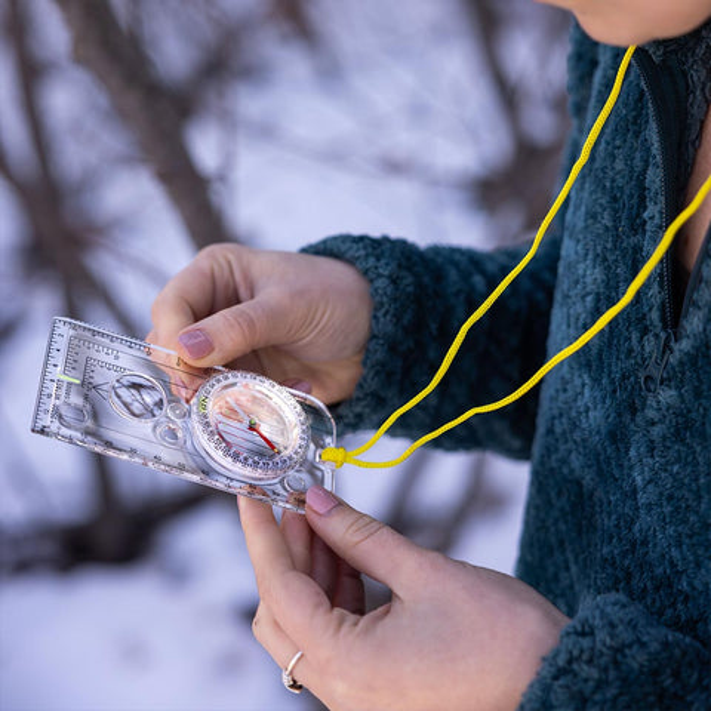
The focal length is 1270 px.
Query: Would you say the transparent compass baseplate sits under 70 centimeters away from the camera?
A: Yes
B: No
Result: A
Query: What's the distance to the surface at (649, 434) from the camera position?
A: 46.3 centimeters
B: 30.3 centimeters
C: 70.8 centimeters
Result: A
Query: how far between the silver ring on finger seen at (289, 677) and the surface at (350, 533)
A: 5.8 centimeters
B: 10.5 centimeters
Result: A
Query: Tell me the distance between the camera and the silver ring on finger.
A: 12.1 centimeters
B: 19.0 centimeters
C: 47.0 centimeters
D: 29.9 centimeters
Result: C
